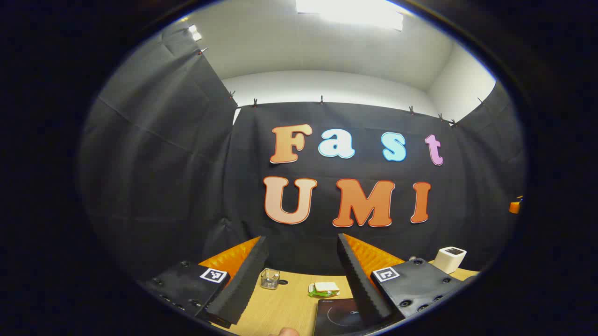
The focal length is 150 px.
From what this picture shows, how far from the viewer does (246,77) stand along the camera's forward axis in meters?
2.486

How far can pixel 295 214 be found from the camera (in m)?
0.775

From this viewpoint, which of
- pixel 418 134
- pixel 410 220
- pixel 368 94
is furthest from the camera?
pixel 368 94

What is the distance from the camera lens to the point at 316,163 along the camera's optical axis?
0.869 metres

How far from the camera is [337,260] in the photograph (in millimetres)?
668

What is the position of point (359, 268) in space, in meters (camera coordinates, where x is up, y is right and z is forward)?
(-0.083, 0.045, 0.079)

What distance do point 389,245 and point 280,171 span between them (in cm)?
83.6

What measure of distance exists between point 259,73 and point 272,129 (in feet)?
8.239

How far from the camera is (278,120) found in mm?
1046

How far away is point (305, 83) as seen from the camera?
2.177 m

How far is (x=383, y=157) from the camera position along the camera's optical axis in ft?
2.667

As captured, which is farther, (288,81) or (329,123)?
(288,81)

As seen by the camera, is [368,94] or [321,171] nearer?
[321,171]

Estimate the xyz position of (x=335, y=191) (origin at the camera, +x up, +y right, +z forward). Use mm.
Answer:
(-139, 203, 786)

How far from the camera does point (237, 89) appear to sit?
2.422 meters

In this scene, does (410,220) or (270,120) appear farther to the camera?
(270,120)

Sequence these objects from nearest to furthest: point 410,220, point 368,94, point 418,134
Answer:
point 410,220
point 418,134
point 368,94

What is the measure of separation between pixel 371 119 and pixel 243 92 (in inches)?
96.89

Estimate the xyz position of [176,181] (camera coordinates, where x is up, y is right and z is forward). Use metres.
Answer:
(-0.059, -0.512, 0.475)

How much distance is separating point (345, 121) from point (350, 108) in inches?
6.51

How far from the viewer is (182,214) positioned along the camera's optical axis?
0.480m

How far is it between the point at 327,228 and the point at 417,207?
57.5 cm

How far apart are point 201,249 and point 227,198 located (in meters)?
0.399
